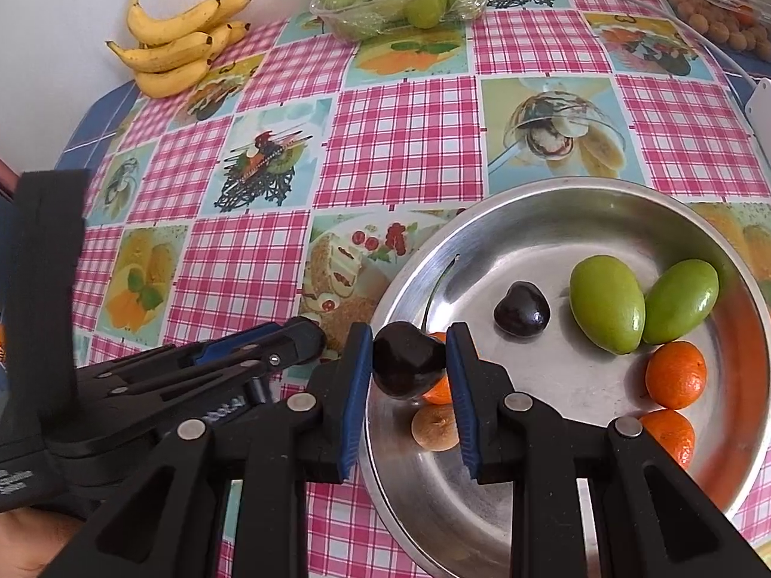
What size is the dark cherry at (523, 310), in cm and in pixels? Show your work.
Real size ≈ 2.7 cm
Opposite edges: (508, 332), (539, 290)
Size in pixels = √((539 − 508)² + (332 − 290)²) = 52 px
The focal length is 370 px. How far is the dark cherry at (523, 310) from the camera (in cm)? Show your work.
Distance = focal length × real size ÷ size in pixels = 370 × 2.7 ÷ 52 = 19.2 cm
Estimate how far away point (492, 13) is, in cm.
34.3
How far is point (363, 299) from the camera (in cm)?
22.7
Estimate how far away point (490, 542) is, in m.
0.14
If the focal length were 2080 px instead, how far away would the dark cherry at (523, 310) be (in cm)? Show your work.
Distance = focal length × real size ÷ size in pixels = 2080 × 2.7 ÷ 52 = 108.0 cm
